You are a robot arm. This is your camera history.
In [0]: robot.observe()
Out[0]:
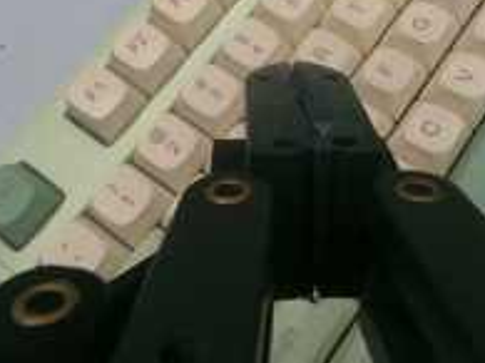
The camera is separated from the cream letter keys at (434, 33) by six inches.
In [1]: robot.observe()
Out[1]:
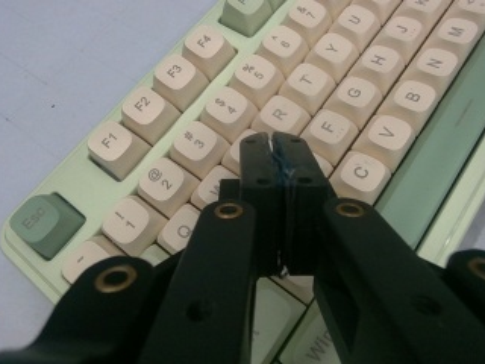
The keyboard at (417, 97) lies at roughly five inches from the camera.
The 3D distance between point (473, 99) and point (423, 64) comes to one inch.
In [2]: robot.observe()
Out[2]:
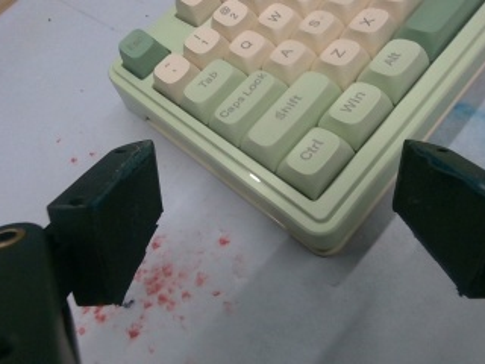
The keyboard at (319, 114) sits five inches from the camera.
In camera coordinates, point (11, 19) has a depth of twelve inches.
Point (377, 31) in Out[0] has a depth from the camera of six inches.
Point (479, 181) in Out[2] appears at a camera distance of three inches.
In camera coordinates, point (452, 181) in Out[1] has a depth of four inches.
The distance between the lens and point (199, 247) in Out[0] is three inches.
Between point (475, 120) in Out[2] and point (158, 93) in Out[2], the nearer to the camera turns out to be point (475, 120) in Out[2].
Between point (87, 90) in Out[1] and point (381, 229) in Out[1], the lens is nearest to point (381, 229) in Out[1].
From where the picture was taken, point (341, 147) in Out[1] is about five inches away.
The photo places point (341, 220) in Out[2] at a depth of four inches.
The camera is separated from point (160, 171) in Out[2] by seven inches.
